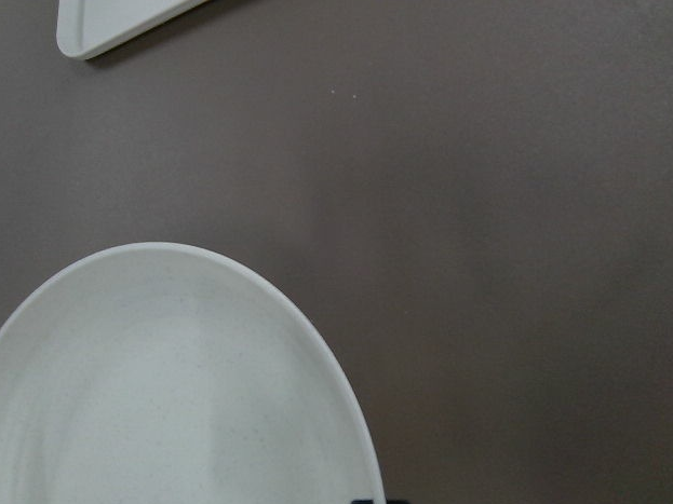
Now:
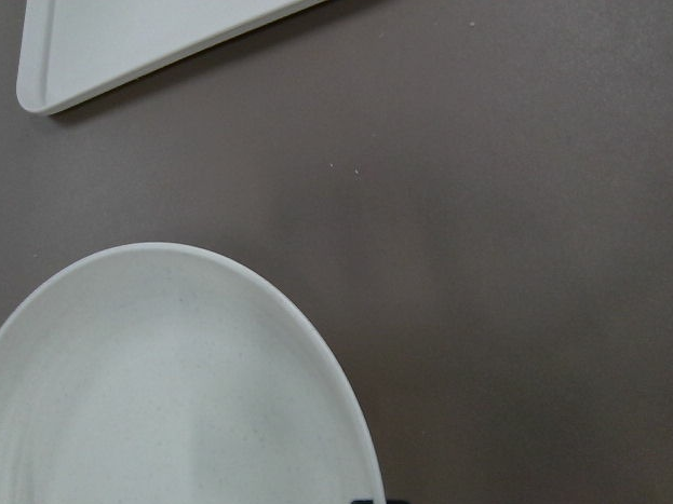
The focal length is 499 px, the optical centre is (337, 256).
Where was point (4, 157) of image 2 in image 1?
[48, 99]
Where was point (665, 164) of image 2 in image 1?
[616, 77]
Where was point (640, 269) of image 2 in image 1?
[588, 168]
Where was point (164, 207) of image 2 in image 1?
[187, 136]
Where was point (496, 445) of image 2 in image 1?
[461, 319]
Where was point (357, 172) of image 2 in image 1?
[353, 97]
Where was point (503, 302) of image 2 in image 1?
[473, 202]
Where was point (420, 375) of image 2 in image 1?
[401, 265]
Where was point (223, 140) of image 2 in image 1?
[238, 75]
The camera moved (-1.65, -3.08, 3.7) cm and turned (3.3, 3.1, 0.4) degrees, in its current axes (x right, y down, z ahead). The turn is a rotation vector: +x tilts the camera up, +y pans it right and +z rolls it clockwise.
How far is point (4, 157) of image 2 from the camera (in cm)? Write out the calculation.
In image 1: (48, 99)
Lens distortion: small
Corrected for the turn = (48, 99) rotated by (-3.3, -3.1, -0.4) degrees = (15, 128)
Disparity in y = 128 − 157 = -29 px
Pixels from centre = 128 − 256 = -128 px
Depth = (focal length × move down − pixels from centre × move ahead) ÷ disparity = (499 × (-3.08) − (-128) × 3.7) ÷ (-29) = (-1536.92 − (-473.6)) ÷ (-29) = -1063.32 ÷ (-29) = 36.7 cm
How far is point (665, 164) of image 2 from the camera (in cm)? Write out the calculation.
In image 1: (616, 77)
Lens distortion: small
Corrected for the turn = (616, 77) rotated by (-3.3, -3.1, -0.4) degrees = (576, 111)
Disparity in x = 576 − 665 = -89 px
Pixels from centre = 576 − 337 = 239 px
Depth = (focal length × move right − pixels from centre × move ahead) ÷ disparity = (499 × (-1.65) − 239 × 3.7) ÷ (-89) = (-823.35 − 884.3) ÷ (-89) = -1707.65 ÷ (-89) = 19.2 cm
